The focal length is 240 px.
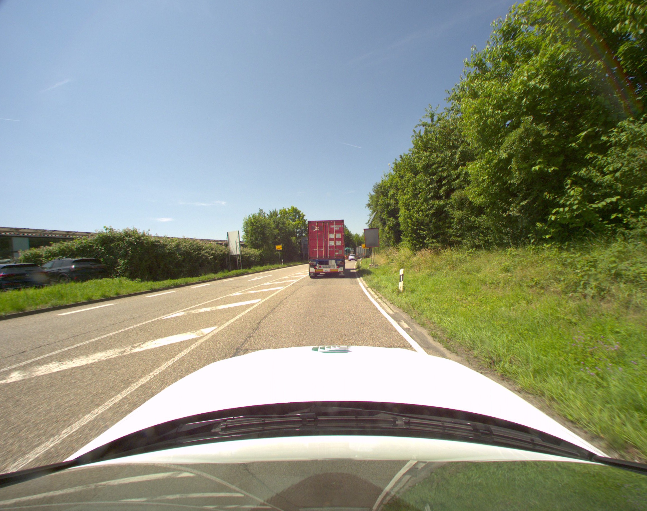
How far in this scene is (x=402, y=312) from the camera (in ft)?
20.8

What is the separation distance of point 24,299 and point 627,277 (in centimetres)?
1506

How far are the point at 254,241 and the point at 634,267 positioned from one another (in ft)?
111

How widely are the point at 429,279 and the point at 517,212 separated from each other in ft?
13.5

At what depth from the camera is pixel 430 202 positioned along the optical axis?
12.0 metres

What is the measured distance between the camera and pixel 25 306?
7.29m

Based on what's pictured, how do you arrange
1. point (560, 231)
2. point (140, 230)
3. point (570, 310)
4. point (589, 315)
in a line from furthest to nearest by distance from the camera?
point (140, 230) > point (560, 231) > point (570, 310) > point (589, 315)

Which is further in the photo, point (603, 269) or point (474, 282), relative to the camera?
point (474, 282)

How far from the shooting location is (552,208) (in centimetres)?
695

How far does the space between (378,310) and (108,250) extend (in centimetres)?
1690

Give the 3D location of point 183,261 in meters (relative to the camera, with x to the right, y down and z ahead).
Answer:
(-10.47, 0.51, 17.57)

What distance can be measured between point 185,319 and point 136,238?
39.5 feet

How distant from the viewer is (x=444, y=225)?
12.8m

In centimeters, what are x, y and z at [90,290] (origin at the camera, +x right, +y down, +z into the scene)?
(-974, 149, 995)

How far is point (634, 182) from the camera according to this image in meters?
4.85

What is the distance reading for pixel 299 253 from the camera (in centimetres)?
5008

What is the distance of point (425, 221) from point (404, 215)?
1.99 metres

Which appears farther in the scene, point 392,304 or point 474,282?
point 474,282

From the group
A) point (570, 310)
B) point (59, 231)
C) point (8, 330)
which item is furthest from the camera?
point (59, 231)

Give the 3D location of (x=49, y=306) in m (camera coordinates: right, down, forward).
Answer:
(-8.89, 1.65, 7.73)

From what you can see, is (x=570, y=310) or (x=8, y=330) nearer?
(x=570, y=310)

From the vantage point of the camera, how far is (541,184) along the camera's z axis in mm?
7786

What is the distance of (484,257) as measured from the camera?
30.0ft
